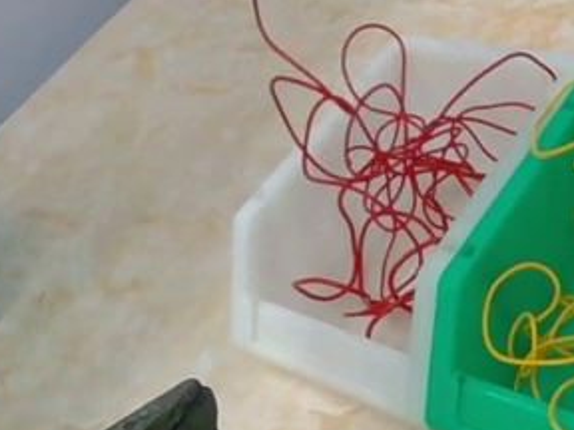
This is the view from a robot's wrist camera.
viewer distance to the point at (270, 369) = 44.9cm
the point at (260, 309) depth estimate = 41.9cm
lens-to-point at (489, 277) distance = 33.8cm
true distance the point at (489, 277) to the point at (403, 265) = 11.6cm
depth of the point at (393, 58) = 45.7cm
